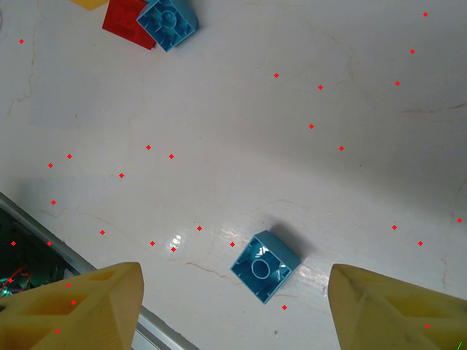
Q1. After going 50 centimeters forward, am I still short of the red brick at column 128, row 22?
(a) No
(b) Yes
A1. a

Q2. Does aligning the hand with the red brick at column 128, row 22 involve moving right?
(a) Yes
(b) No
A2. b

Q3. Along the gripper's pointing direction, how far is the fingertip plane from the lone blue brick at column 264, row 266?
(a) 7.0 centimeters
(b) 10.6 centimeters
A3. a

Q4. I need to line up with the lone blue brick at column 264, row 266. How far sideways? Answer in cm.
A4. 1.9 centimeters to the right

